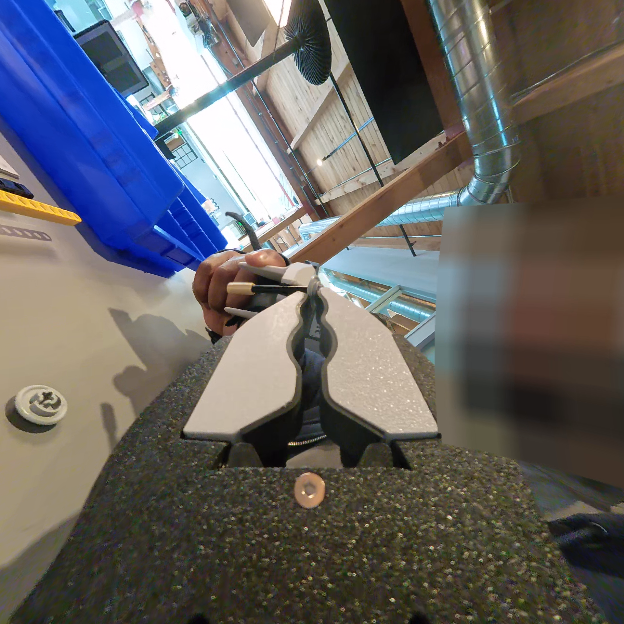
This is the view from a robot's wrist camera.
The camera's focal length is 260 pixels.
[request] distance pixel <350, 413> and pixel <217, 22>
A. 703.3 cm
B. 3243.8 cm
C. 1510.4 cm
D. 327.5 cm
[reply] A. 703.3 cm
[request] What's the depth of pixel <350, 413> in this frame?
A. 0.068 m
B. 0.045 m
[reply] A. 0.068 m
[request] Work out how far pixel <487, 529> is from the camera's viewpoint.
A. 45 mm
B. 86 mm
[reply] A. 45 mm
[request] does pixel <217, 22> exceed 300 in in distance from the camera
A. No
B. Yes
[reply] A. No
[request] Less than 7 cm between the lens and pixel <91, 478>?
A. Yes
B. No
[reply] B. No
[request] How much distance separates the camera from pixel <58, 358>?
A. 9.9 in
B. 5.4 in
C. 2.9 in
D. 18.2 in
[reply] B. 5.4 in
